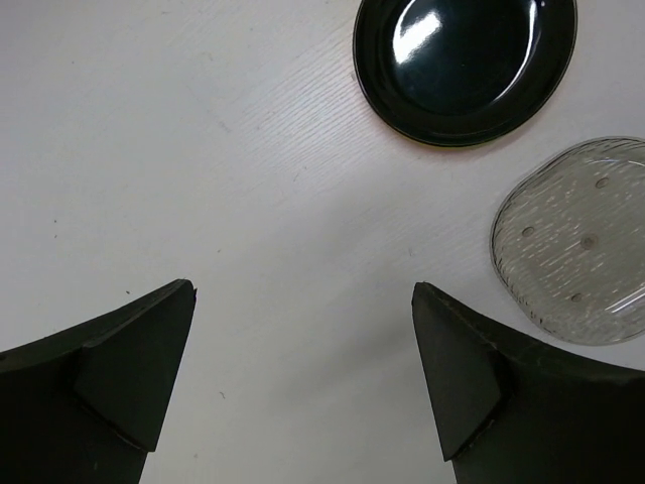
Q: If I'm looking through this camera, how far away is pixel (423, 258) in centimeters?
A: 33.2
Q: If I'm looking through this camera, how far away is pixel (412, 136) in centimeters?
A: 29.5
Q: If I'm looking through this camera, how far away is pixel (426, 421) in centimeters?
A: 35.2
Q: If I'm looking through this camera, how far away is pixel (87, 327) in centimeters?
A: 9.9
